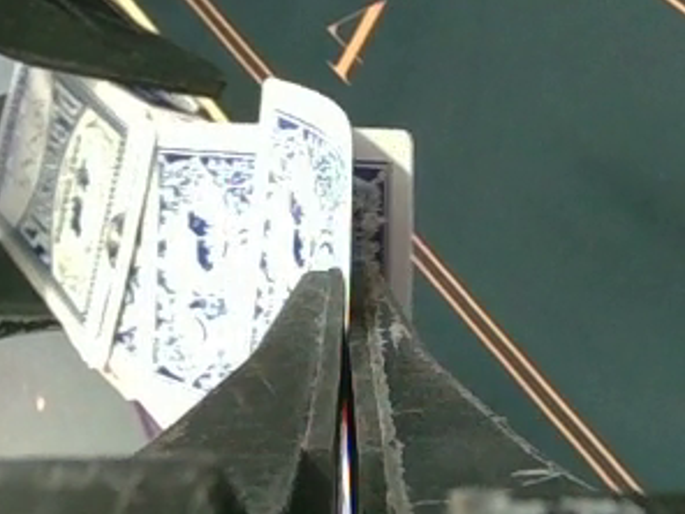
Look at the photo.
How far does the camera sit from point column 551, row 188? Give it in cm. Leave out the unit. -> 40.0
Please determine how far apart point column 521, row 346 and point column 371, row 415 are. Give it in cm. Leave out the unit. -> 33.4
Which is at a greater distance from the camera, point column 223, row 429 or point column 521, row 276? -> point column 521, row 276
